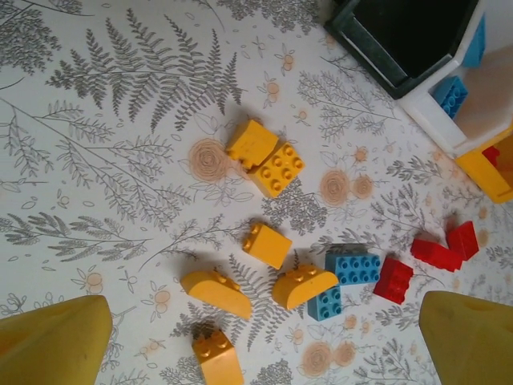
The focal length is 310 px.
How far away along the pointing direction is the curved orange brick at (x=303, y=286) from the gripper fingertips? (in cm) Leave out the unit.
16.3
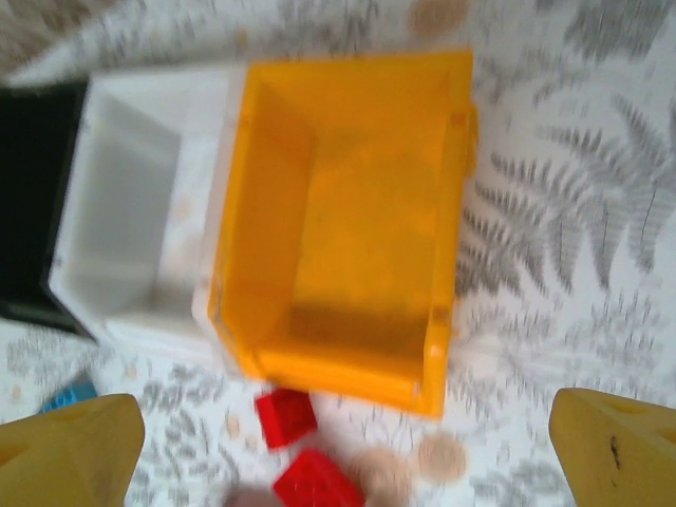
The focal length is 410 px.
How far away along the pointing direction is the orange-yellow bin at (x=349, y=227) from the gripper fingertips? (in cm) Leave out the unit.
18.7
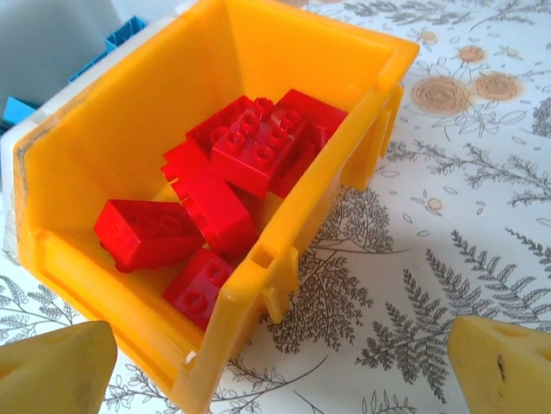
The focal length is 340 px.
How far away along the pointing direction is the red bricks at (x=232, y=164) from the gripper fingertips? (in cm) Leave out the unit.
8.6
